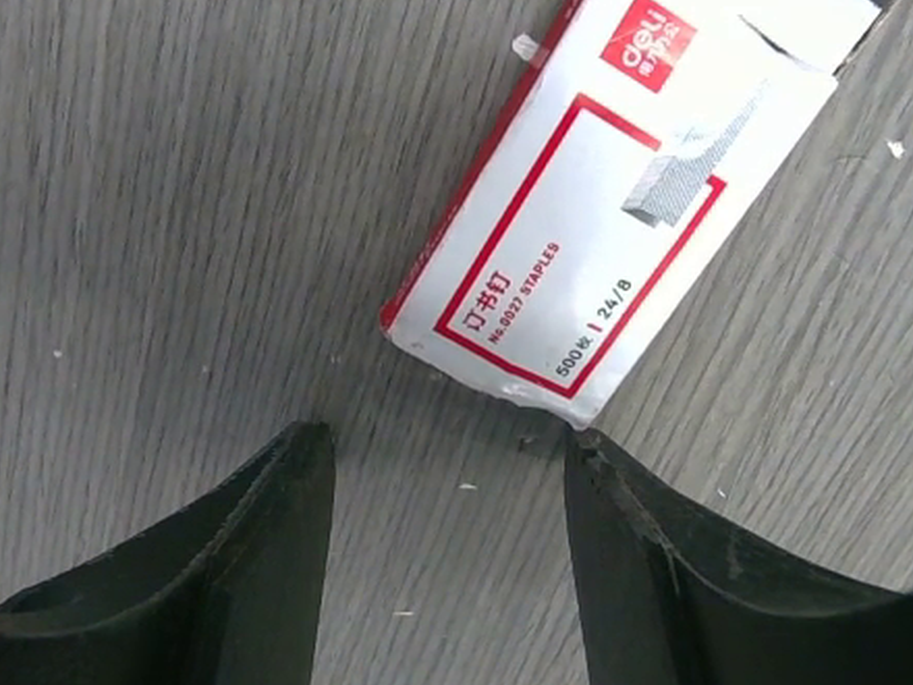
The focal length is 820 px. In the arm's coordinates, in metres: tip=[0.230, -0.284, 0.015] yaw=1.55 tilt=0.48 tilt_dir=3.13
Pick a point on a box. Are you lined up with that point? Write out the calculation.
Box: at (673, 88)
Spot straight below the gripper: (446, 434)
Gap right in the picture ≈ 0.032 m
Gap up in the picture ≈ 0.064 m
Picture right, in the arm's axes = (cos(yaw), sin(yaw)) = (cos(1.55), sin(1.55)) = (0.021, 1.000)
Picture up, in the arm's axes = (-sin(yaw), cos(yaw)) = (-1.000, 0.021)
Move = gap right × picture right + gap up × picture up = 0.032 × (0.021, 1.000) + 0.064 × (-1.000, 0.021) = (-0.063, 0.033) m
New position = tip + move = (0.230, -0.284) + (-0.063, 0.033) = (0.167, -0.251) m
Length of the move = √((-0.063)² + 0.033²) = 0.071 m
Lined up (within 0.02 m)? 0.071 ≥ 0.02, so no
